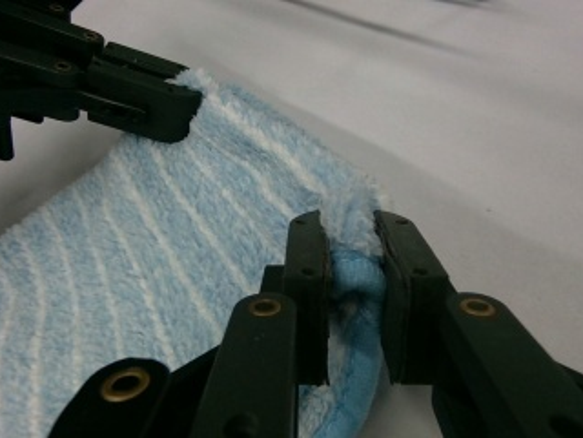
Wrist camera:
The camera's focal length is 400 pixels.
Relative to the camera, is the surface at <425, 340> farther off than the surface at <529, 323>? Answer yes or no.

No.

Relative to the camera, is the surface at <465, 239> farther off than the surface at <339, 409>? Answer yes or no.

Yes.

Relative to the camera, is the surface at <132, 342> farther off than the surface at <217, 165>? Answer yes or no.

No.

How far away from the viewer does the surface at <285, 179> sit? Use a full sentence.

Judging by eye, the surface at <285, 179> is 12.8 centimeters from the camera.

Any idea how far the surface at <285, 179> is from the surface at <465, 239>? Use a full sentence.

A string stretched from the surface at <285, 179> to the surface at <465, 239> would measure 5.8 centimeters.

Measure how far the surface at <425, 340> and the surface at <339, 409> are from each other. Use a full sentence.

The Euclidean distance from the surface at <425, 340> to the surface at <339, 409> measures 2.4 centimeters.

